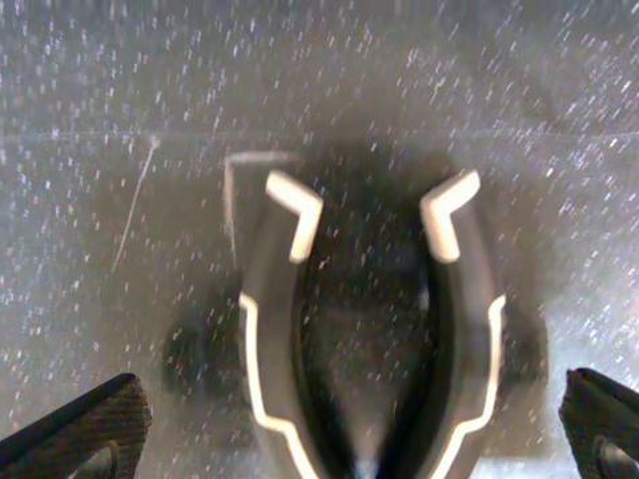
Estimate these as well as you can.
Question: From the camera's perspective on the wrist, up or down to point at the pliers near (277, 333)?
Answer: up

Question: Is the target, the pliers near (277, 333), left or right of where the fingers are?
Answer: left

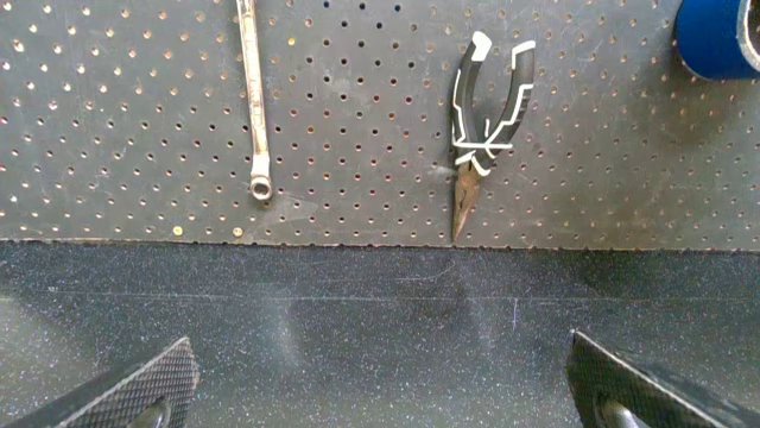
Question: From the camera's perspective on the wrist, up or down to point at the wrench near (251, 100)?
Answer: up

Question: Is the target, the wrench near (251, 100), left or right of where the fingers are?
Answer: left

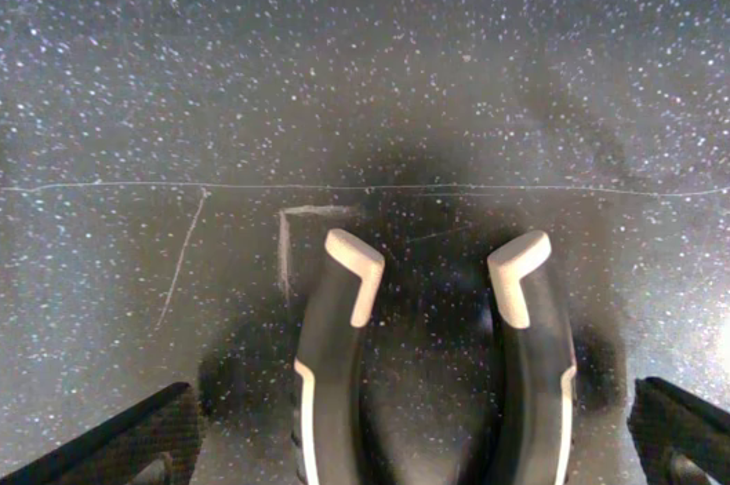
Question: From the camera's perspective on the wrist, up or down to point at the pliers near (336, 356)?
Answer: up

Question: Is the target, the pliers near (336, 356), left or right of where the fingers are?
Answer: left

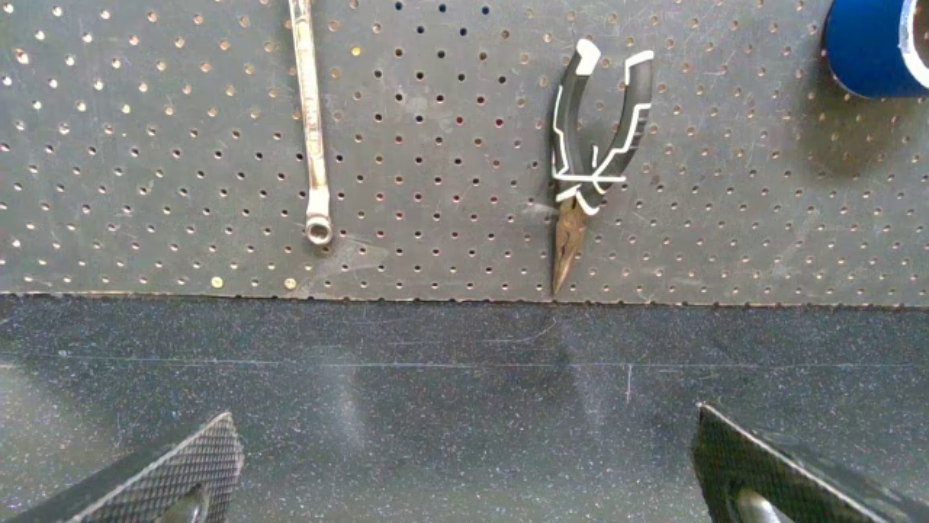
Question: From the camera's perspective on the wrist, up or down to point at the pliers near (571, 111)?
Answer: up

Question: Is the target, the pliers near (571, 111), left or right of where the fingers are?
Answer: right

